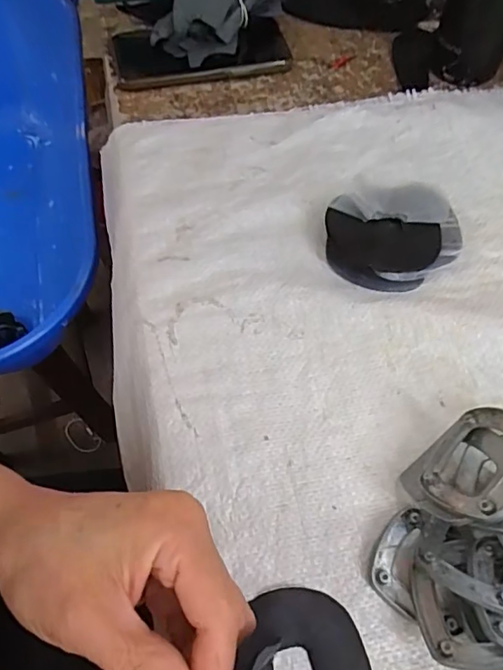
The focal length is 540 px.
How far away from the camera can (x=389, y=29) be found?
565mm

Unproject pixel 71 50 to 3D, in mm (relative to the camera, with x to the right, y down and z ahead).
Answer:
(-249, -390, 748)

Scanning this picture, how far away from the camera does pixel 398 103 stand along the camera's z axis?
0.50m

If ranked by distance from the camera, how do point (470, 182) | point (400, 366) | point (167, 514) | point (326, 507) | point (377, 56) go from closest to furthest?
point (167, 514)
point (326, 507)
point (400, 366)
point (470, 182)
point (377, 56)

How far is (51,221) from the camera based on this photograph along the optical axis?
2.355ft

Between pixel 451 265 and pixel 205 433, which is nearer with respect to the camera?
pixel 205 433

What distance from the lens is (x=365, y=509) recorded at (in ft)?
1.02

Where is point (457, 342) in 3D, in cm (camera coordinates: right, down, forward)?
(14.0, 0.6, 36.9)

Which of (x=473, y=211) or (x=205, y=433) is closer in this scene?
(x=205, y=433)

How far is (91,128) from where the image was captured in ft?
3.45

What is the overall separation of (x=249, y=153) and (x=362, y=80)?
153mm

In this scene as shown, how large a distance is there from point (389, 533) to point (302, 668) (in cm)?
8.4

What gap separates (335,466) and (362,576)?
6.3 cm

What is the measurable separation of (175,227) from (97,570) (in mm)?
280

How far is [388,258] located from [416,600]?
0.734 ft

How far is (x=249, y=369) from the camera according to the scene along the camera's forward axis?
357 mm

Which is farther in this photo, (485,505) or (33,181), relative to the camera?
(33,181)

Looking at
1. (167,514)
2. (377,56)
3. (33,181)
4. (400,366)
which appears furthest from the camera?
(33,181)

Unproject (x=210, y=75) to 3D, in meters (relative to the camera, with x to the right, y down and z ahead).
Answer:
(-0.038, -0.239, 0.504)

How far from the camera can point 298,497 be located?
315mm

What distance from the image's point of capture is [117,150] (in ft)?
1.49

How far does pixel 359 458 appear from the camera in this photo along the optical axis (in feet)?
1.08

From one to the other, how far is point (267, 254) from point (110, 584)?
27.4cm
